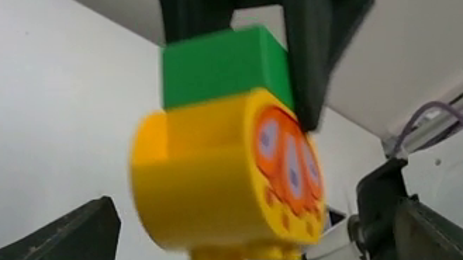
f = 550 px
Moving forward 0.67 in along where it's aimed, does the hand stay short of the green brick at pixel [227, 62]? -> yes
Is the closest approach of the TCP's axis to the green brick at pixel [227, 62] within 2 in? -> yes
